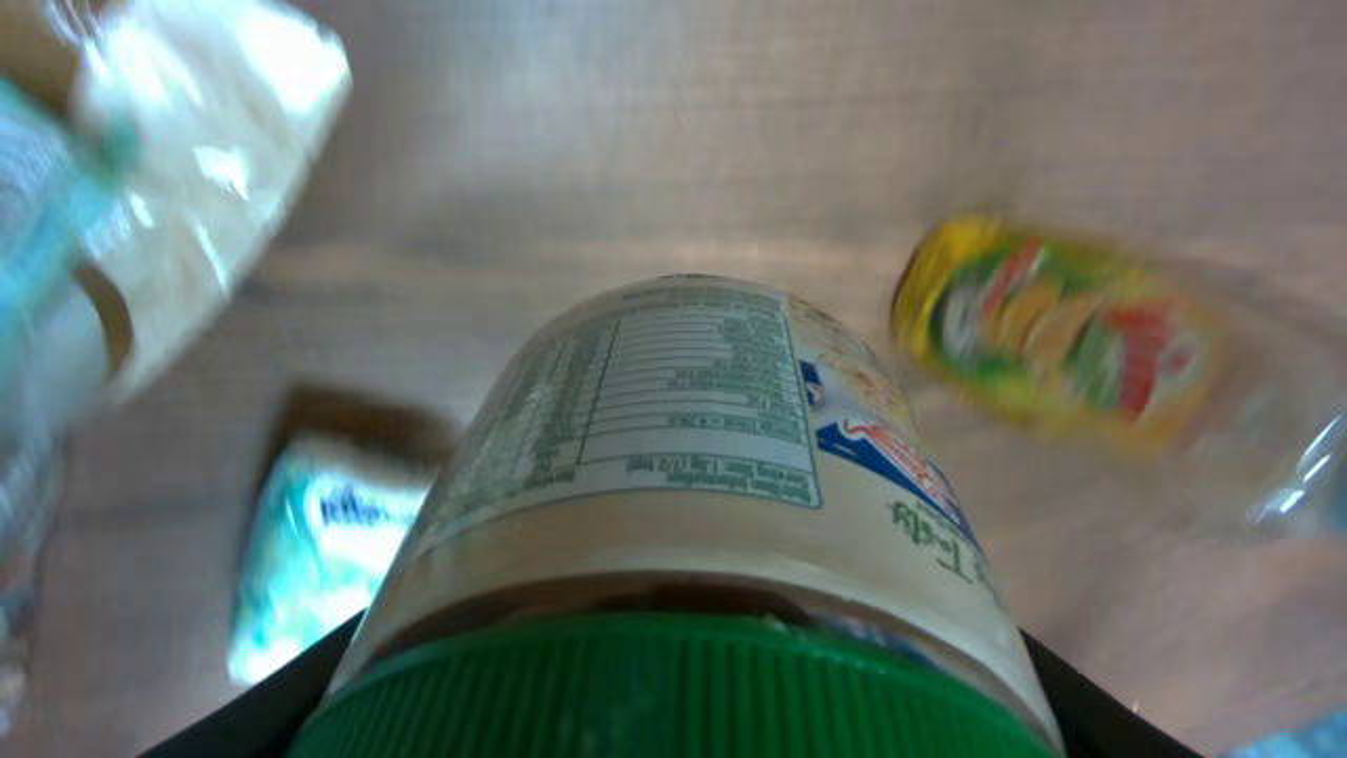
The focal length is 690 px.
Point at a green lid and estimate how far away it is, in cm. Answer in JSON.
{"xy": [642, 685], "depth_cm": 4.6}
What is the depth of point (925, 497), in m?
0.07
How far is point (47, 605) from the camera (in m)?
0.20
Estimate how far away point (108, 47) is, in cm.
14.8
